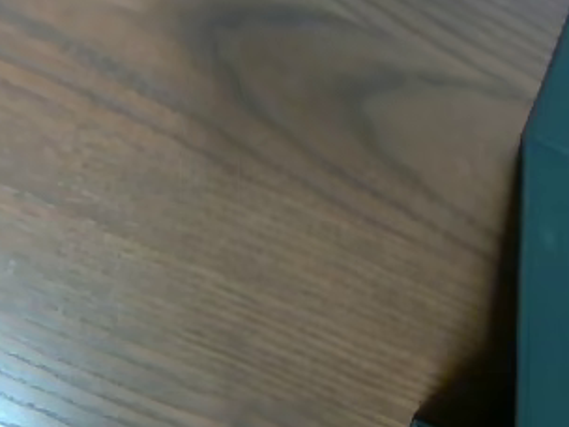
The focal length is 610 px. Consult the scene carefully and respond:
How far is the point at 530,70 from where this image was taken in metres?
0.363

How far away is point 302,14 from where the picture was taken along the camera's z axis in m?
0.327

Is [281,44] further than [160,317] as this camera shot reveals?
Yes

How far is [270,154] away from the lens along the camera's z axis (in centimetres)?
31.9

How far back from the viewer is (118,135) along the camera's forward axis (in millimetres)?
297

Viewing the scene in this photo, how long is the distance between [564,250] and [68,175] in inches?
9.88

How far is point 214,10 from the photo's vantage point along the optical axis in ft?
1.029

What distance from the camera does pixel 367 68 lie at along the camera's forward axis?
336 millimetres

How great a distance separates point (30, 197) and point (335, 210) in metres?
0.156

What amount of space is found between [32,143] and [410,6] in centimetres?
21.0

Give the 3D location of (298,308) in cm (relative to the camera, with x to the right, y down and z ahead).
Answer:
(0.6, 4.9, 31.9)

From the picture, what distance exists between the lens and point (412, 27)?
13.55 inches

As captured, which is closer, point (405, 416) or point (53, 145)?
point (53, 145)

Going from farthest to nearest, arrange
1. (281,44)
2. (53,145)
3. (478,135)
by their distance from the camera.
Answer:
(478,135), (281,44), (53,145)

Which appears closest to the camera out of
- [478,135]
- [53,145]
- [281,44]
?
[53,145]

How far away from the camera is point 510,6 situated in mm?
361

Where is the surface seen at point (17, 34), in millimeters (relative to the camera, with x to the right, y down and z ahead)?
(-129, -87, 285)

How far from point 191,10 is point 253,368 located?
184 millimetres

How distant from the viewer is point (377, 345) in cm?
33.1

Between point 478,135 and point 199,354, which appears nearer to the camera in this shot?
point 199,354

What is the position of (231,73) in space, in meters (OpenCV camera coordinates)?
(-0.028, -0.070, 0.315)

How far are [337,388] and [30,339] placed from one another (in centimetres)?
16.0

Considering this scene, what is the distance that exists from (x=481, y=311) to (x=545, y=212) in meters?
0.061
